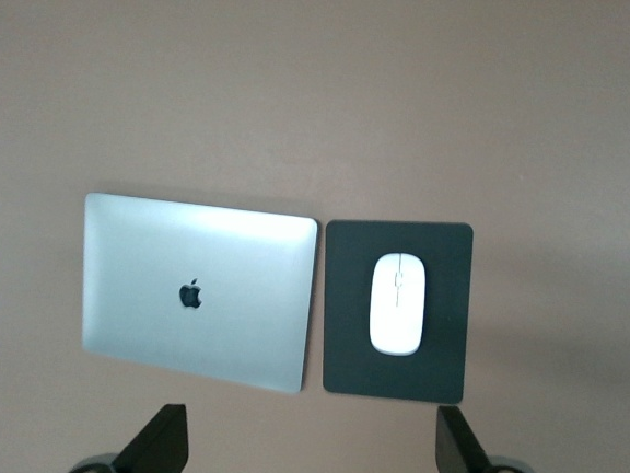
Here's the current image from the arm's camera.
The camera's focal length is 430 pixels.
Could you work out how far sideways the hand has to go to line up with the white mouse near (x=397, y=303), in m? About 0.076 m to the right.
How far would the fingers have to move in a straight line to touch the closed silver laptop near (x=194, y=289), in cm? roughly 39.7 cm
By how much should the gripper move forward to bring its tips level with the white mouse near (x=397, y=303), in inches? 12.1 in.
